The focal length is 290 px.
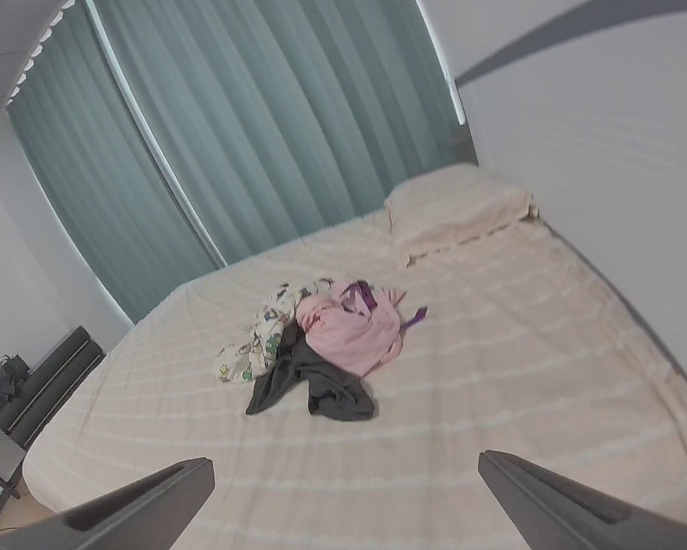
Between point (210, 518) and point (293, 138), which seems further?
point (293, 138)

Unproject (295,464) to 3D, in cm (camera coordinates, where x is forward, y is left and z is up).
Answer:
(38.0, 7.3, -28.4)

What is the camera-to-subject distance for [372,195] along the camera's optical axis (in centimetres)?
174.4

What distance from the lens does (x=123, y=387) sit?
87.4 centimetres

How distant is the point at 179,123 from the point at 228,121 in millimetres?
365

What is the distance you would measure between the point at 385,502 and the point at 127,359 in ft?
4.376

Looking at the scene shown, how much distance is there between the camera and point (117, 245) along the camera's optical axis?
7.311ft

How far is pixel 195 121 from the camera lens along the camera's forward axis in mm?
1642

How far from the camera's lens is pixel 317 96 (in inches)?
59.40

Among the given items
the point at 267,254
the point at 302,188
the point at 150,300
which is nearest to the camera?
the point at 267,254

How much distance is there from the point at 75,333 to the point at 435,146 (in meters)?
3.301

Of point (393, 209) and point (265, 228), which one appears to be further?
point (265, 228)

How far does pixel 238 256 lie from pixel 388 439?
1950 mm

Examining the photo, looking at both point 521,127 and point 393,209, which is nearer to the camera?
point 521,127

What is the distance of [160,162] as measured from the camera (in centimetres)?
178.5

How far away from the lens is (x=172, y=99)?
62.12 inches

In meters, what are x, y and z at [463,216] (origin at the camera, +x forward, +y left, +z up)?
(0.769, -0.329, 0.166)

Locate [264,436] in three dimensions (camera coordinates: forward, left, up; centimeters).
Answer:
(45.5, 14.2, -28.2)

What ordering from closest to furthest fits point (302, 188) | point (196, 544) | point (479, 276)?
point (196, 544)
point (479, 276)
point (302, 188)

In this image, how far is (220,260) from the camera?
2.110 meters

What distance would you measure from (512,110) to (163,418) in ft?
3.901

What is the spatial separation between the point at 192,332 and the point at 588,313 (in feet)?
3.889

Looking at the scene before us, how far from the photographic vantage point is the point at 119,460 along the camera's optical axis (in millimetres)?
518
